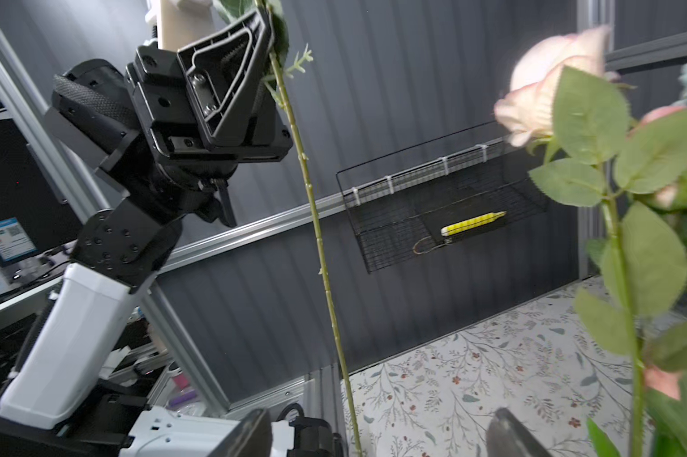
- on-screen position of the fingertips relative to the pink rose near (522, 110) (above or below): Below.
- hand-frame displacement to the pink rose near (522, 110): Right: 10.9 cm, up: 7.6 cm, forward: 18.1 cm.
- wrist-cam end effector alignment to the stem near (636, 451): Right: 17.8 cm, down: 11.9 cm.
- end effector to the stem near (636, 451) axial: 6.4 cm.
